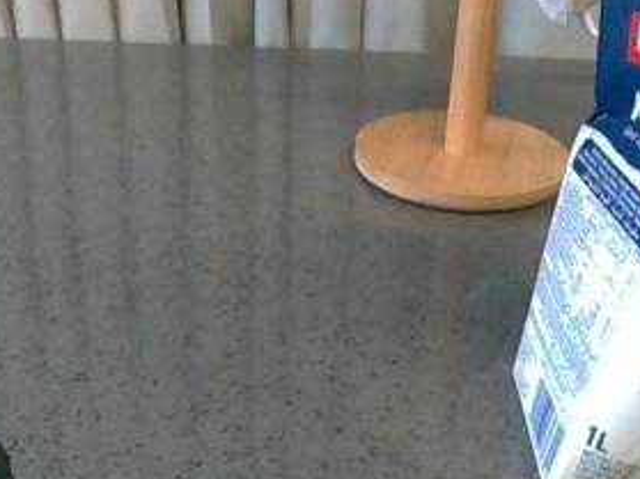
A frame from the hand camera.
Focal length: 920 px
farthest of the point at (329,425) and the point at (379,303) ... the point at (379,303)
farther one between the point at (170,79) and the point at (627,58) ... the point at (170,79)
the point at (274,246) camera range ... 45.3 centimetres
